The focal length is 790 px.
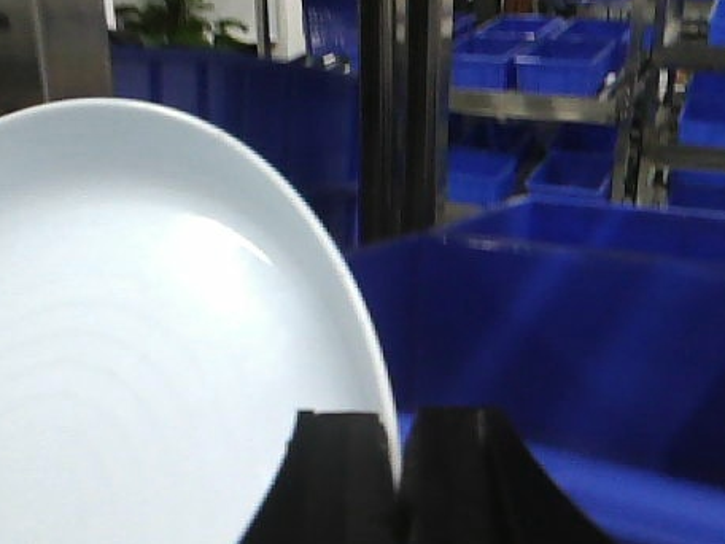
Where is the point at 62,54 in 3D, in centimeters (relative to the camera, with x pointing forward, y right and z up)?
(45.3, -17.0, 12.4)

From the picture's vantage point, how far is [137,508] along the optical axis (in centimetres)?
18.6

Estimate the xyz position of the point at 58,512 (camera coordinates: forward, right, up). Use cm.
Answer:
(19.2, -7.2, -5.7)

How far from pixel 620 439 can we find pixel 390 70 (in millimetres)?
508

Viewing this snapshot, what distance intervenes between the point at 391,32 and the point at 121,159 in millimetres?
791

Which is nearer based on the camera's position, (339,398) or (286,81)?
(339,398)

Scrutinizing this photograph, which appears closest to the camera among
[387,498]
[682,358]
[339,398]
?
[387,498]

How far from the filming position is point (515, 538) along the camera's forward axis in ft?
0.27

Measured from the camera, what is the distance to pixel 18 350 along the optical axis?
0.655 feet

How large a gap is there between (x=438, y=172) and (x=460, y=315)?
36.7 cm

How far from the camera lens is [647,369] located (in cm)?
67.1

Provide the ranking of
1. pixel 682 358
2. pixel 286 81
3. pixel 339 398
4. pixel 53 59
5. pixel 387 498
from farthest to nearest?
pixel 286 81
pixel 682 358
pixel 53 59
pixel 339 398
pixel 387 498

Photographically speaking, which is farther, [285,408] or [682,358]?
[682,358]

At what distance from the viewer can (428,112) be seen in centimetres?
100.1

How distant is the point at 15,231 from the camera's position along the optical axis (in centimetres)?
20.4

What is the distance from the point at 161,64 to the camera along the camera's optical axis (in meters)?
0.86

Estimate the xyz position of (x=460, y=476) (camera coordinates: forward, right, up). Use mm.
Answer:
(100, 12, -26)

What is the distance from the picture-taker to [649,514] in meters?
0.25

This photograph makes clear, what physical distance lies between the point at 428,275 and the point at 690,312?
0.770 feet

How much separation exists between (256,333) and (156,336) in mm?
24

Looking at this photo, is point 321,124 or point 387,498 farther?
point 321,124

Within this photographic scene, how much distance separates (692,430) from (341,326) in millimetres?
560

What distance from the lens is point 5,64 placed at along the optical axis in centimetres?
45.0
